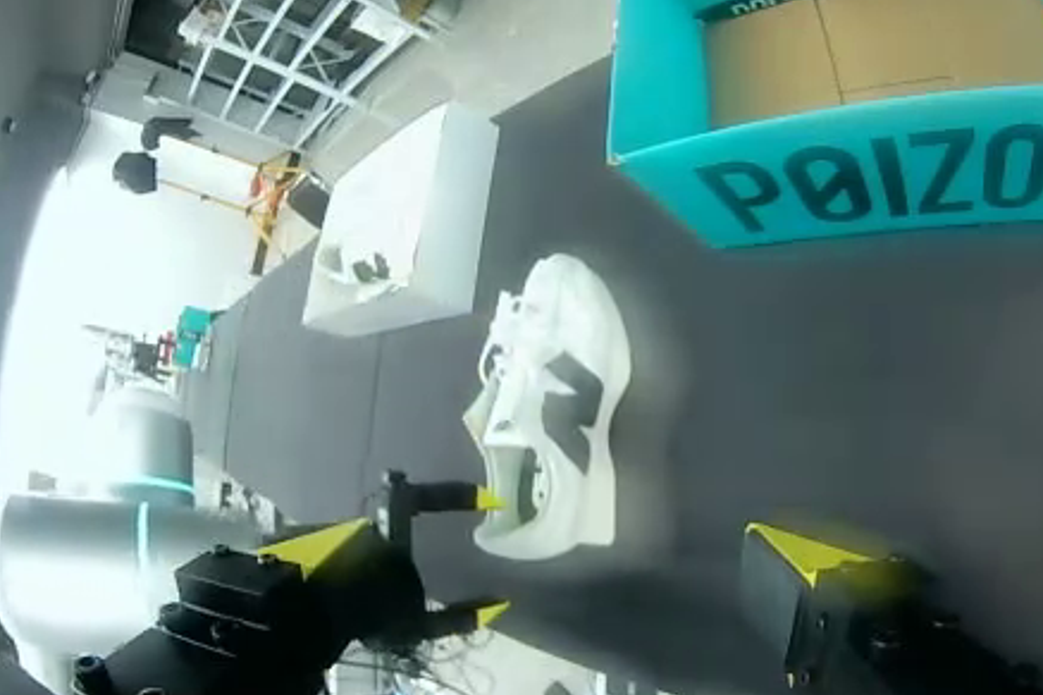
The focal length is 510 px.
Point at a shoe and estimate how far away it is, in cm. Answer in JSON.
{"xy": [552, 366], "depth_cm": 42.5}
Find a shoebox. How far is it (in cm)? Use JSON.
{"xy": [881, 44], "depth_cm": 33.9}
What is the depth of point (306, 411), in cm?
97.5
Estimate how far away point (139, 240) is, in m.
3.162
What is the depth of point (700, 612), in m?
0.368
